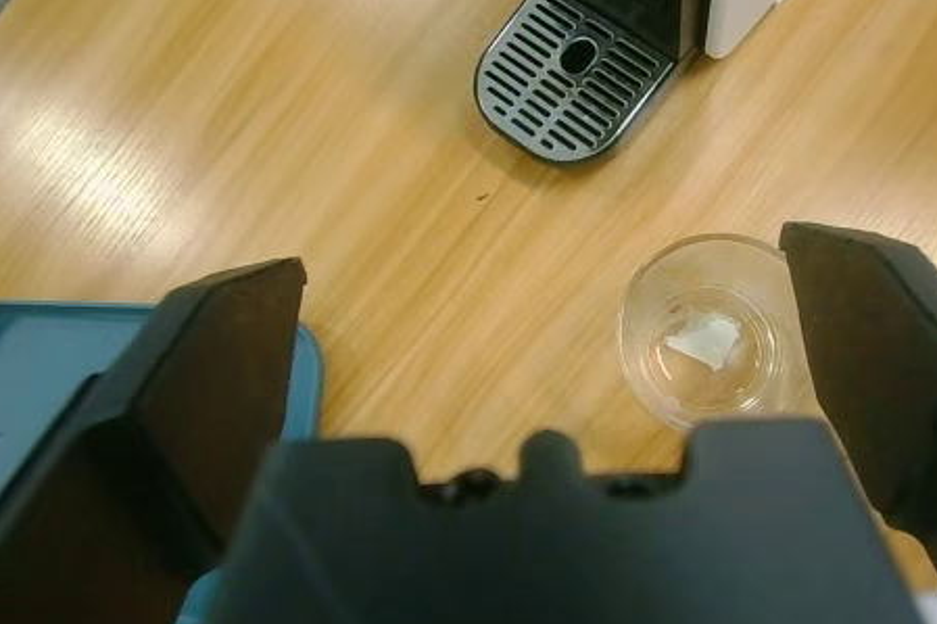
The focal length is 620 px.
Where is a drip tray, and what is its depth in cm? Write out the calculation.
Position in the image: (566, 80)
Edges: (526, 147), (605, 20)
Size in pixels = √((605 - 526)² + (147 - 20)²) = 150 px
Physical size ≈ 7.4 cm
Distance = focal length × physical size / size in pixels = 620 × 7.4 / 150 = 30.6 cm
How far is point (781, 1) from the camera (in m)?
0.315
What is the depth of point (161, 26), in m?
0.383
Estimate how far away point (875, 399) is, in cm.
9.1
